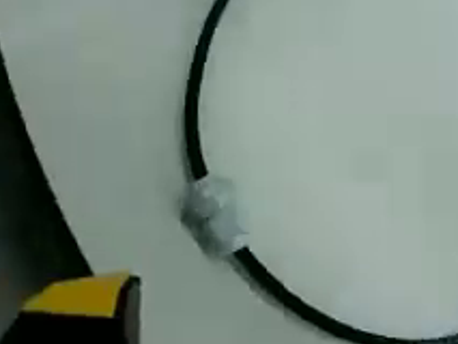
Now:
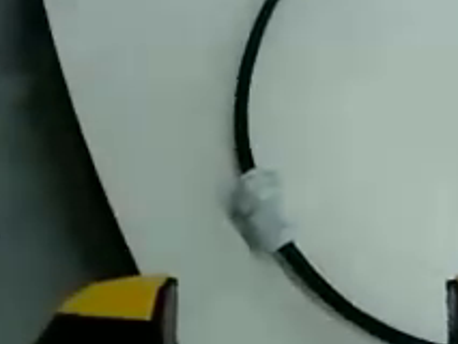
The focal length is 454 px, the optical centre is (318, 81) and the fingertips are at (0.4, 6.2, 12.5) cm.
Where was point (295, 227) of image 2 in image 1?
[249, 233]
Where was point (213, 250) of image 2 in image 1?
[168, 253]
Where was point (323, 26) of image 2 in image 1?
[273, 27]
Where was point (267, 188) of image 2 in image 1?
[223, 194]
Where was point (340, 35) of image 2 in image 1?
[290, 35]
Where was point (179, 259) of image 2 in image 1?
[133, 261]
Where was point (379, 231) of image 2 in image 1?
[330, 231]
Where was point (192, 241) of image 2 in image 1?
[146, 245]
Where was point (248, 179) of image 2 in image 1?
[203, 185]
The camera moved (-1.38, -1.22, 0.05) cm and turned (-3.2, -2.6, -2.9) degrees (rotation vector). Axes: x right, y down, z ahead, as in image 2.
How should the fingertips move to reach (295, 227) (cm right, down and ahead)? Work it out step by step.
In image 1: (249, 233)
Lens distortion: too large to triangulate
Depth ~ 17.9 cm
Right of the camera ~ -0.9 cm
Down from the camera ~ 6.0 cm
From the fingertips = (right, down, depth) - fingertips = (-0.9, 6.0, 17.9) - (0.4, 6.2, 12.5) = (-1.3, -0.2, 5.4) cm
Between the fingers? no
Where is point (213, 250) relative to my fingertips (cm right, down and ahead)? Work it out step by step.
In image 1: (168, 253)
Lens distortion: too large to triangulate
Depth ~ 17.5 cm
Right of the camera ~ -4.3 cm
Down from the camera ~ 7.0 cm
From the fingertips = (right, down, depth) - fingertips = (-4.3, 7.0, 17.5) - (0.4, 6.2, 12.5) = (-4.7, 0.8, 5.0) cm
Between the fingers? no
